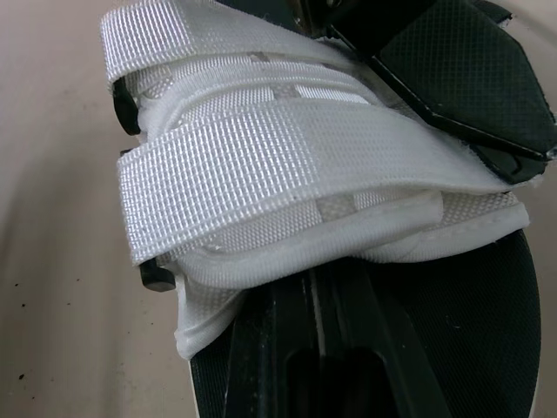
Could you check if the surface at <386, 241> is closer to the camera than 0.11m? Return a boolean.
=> True
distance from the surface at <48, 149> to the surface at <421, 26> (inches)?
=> 7.0in
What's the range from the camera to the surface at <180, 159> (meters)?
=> 0.064m
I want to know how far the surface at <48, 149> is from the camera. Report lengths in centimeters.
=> 17.2cm
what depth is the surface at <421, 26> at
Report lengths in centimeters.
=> 7.9cm
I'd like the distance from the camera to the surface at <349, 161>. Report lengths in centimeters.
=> 6.2cm
